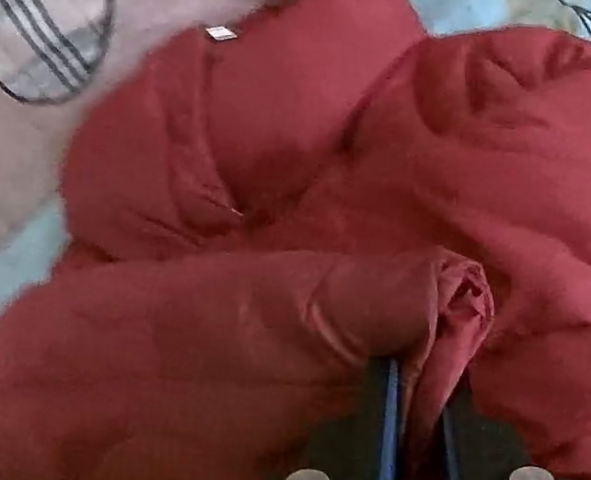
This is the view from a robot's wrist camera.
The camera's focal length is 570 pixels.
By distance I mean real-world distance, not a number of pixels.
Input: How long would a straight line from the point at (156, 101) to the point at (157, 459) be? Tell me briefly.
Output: Around 22.4 cm.
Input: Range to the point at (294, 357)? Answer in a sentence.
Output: It's roughly 12.6 cm from the lens.
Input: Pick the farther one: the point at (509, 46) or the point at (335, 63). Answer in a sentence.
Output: It would be the point at (335, 63).
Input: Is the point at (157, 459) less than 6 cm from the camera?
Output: No.
